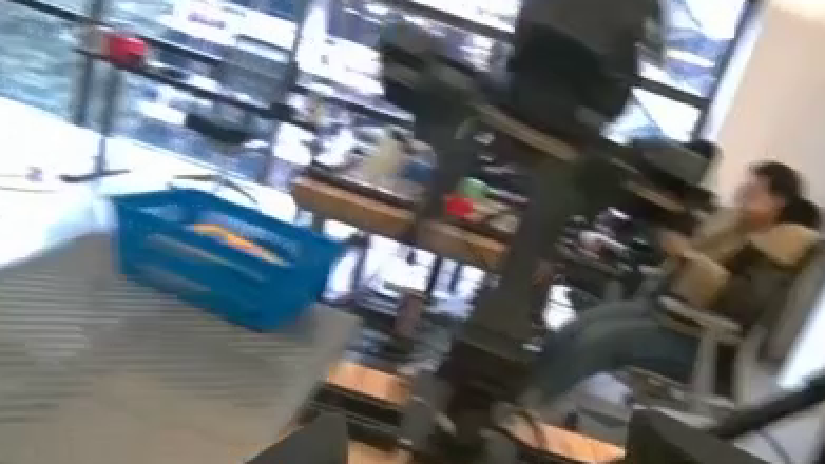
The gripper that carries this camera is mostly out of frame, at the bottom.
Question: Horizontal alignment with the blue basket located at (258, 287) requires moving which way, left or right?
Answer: left

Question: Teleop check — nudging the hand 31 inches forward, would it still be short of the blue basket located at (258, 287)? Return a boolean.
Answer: false

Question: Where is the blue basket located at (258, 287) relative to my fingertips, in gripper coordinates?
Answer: left by 5.4 inches, down by 3.5 inches, forward by 14.7 inches

